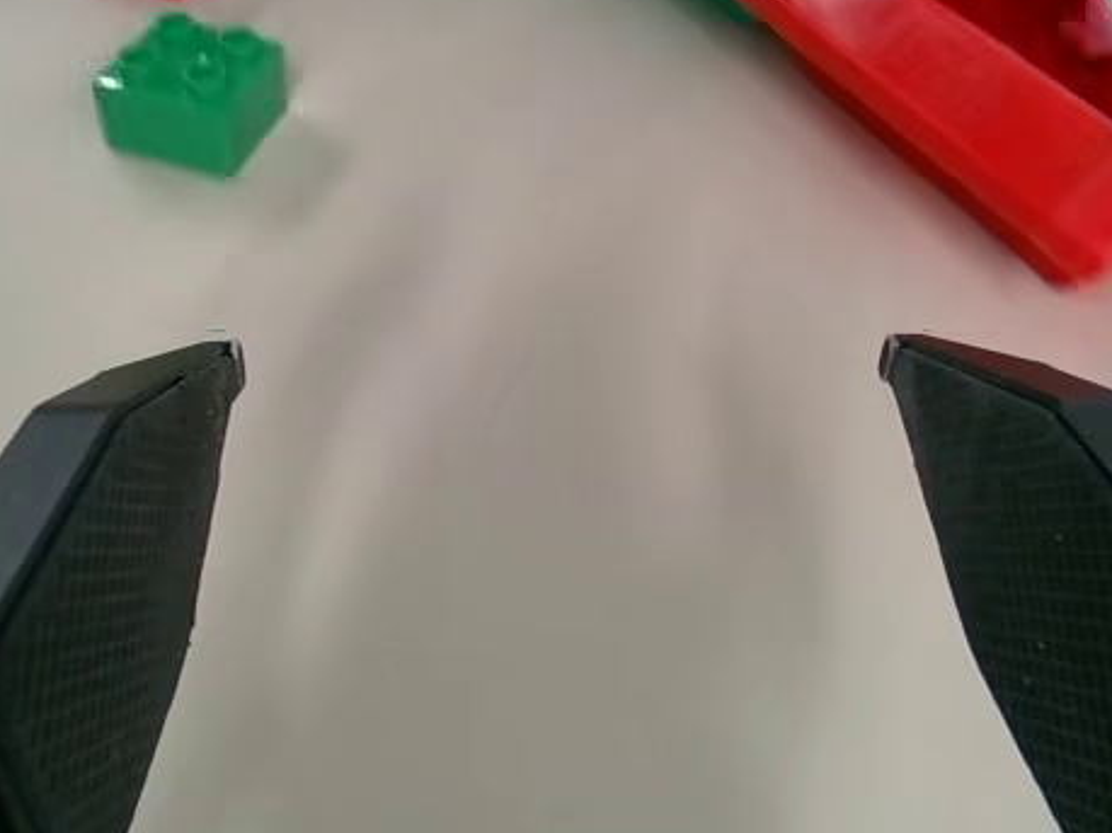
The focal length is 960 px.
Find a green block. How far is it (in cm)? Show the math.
Pixel: (192, 93)
Edges: (104, 70), (281, 114)
Apparent size = √((281 − 104)² + (114 − 70)²) = 182 px
Physical size ≈ 4.0 cm
Depth = focal length × physical size / apparent size = 960 × 4.0 / 182 = 21.1 cm
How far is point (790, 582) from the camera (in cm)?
15.9
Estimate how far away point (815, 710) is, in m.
0.143
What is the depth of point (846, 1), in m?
0.236
